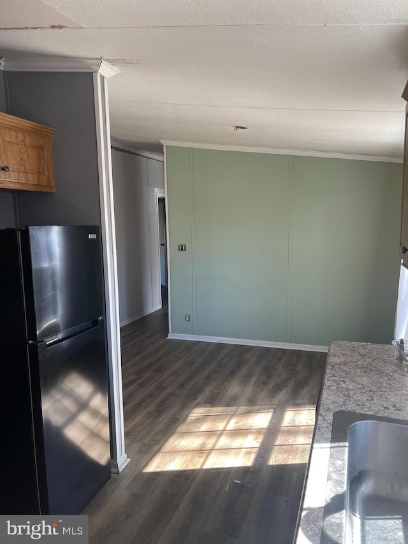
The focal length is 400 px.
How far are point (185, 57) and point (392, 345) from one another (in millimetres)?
1864

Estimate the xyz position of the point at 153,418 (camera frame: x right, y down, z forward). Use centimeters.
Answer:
(-43, 123, 340)

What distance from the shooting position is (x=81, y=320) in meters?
2.24

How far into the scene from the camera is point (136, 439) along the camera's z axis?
3072 millimetres

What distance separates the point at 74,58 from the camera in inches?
87.4

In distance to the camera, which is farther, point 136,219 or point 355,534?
point 136,219

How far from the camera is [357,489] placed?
4.35 feet

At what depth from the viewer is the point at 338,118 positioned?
2.82 m

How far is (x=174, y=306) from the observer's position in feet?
18.5

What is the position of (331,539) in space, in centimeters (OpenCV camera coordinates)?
(28, 59, 89)

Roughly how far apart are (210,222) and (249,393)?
2.38 meters

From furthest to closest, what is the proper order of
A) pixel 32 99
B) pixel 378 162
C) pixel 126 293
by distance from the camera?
pixel 126 293 > pixel 378 162 > pixel 32 99

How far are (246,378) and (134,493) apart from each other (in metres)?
2.00

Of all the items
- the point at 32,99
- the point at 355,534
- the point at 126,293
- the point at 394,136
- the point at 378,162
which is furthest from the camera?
the point at 126,293

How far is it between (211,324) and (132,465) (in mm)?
2900

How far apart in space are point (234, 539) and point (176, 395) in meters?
1.81

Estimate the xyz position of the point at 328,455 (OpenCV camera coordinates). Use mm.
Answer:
(378, 556, 1227)

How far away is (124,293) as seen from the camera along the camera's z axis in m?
6.25

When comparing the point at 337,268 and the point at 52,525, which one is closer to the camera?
the point at 52,525

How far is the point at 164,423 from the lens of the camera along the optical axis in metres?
3.31

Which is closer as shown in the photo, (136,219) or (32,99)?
(32,99)

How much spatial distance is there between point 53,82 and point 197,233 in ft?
10.6

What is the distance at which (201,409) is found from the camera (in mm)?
3578
